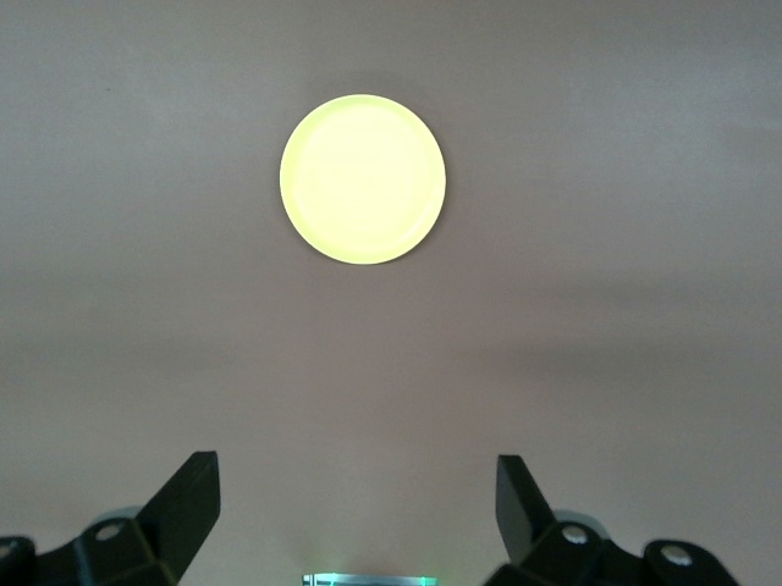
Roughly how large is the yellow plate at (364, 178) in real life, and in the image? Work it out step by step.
Real span ≈ 18.7 cm
Edges: (363, 94), (363, 264)
Span in pixels = 264 − 94 = 170 px
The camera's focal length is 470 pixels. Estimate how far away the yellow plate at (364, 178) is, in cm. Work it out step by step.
Distance from the camera = focal length × real span / span in pixels = 470 × 18.7 / 170 = 51.7 cm
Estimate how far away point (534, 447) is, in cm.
62.3
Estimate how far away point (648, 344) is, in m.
0.585
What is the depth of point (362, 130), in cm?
52.5
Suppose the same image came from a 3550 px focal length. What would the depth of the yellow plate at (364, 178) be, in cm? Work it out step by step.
Distance from the camera = focal length × real span / span in pixels = 3550 × 18.7 / 170 = 390.5 cm
